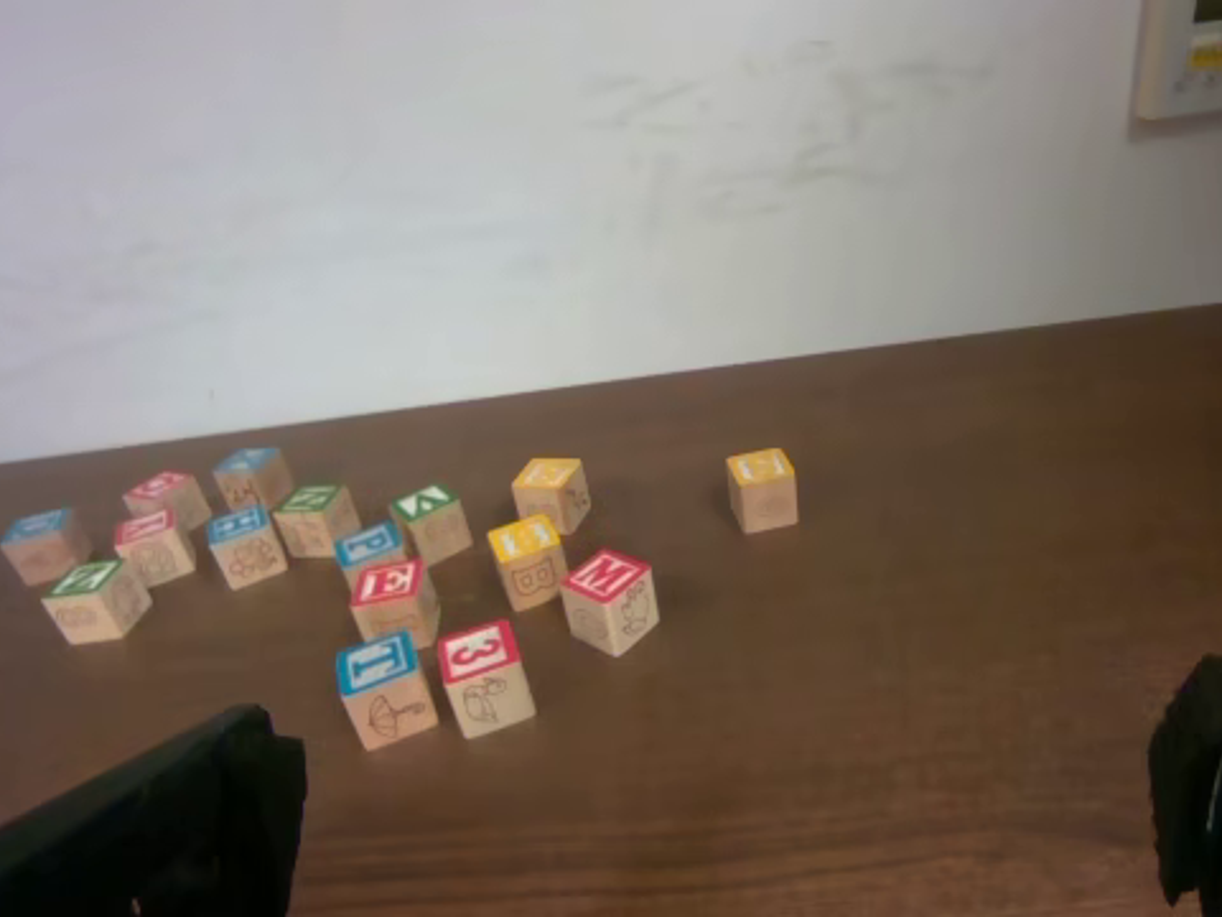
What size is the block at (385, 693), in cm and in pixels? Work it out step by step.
True span ≈ 4.0 cm
Opposite edges: (368, 642), (400, 737)
Span in pixels = √((400 − 368)² + (737 − 642)²) = 100 px
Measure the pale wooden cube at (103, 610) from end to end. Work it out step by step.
True span ≈ 4.1 cm
Opposite edges: (75, 572), (122, 635)
Span in pixels = √((122 − 75)² + (635 − 572)²) = 79 px
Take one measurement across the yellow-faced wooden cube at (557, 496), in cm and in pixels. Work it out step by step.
True span ≈ 4.1 cm
Opposite edges: (515, 496), (589, 496)
Span in pixels = 589 − 515 = 74 px
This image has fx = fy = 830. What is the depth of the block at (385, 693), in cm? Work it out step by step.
Depth = focal length × true span / span in pixels = 830 × 4.0 / 100 = 33.2 cm
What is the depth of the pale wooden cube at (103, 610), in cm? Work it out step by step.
Depth = focal length × true span / span in pixels = 830 × 4.1 / 79 = 43.1 cm
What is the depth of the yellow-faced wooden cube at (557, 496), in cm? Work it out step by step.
Depth = focal length × true span / span in pixels = 830 × 4.1 / 74 = 46.0 cm
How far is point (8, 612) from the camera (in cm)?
45.2
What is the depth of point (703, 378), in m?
0.615
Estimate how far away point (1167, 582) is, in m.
0.361
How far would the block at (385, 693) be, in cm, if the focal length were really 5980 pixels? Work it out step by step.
Depth = focal length × true span / span in pixels = 5980 × 4.0 / 100 = 239.2 cm
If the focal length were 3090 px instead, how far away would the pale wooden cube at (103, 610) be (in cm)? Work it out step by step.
Depth = focal length × true span / span in pixels = 3090 × 4.1 / 79 = 160.4 cm
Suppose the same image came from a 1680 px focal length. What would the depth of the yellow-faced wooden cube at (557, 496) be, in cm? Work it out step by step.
Depth = focal length × true span / span in pixels = 1680 × 4.1 / 74 = 93.1 cm
